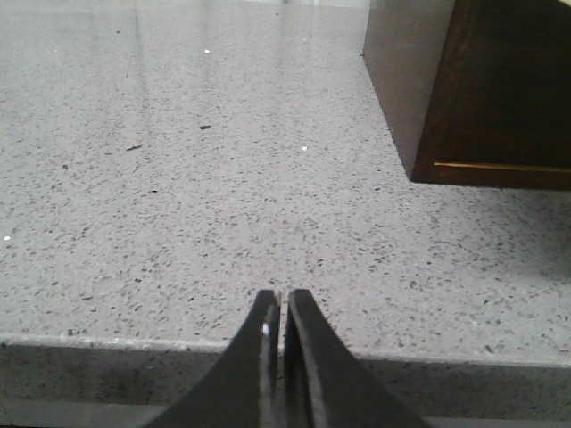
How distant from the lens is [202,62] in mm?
438

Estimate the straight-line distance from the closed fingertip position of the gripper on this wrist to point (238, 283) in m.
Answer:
0.081

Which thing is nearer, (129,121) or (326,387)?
(326,387)

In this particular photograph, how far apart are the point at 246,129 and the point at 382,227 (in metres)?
0.136

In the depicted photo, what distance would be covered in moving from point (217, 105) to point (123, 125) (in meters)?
0.074

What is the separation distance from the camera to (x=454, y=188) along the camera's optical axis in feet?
0.859

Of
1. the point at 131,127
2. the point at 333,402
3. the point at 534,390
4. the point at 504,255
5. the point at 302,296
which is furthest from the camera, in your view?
the point at 131,127

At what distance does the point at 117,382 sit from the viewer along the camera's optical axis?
0.578 feet

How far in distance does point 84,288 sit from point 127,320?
2.8cm

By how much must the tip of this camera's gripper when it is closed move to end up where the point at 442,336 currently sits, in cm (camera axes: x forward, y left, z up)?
(5.9, -6.2, -2.3)

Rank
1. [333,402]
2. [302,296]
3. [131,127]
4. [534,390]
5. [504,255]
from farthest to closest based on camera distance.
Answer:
[131,127]
[504,255]
[534,390]
[302,296]
[333,402]

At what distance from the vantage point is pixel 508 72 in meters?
0.226

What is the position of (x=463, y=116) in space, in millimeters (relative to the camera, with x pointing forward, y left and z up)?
(241, -97, 44)

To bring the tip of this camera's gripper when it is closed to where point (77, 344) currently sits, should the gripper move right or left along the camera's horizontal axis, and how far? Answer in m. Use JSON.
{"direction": "left", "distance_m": 0.079}

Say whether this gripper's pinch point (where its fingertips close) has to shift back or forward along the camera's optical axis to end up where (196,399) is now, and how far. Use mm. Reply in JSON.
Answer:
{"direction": "back", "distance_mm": 50}

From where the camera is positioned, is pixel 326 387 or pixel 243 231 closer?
pixel 326 387

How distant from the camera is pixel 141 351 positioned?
0.559 ft

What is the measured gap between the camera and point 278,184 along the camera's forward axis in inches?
10.27

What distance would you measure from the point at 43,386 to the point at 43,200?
102 mm

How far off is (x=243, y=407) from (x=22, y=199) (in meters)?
0.223

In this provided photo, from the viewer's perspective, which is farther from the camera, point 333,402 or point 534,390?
point 534,390

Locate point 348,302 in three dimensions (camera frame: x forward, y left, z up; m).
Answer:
(0.188, -0.027, -0.045)

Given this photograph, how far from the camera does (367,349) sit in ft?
0.558

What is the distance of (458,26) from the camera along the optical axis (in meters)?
0.214

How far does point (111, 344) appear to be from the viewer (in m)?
0.170

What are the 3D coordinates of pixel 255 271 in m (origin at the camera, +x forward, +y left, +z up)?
(0.201, 0.014, -0.034)
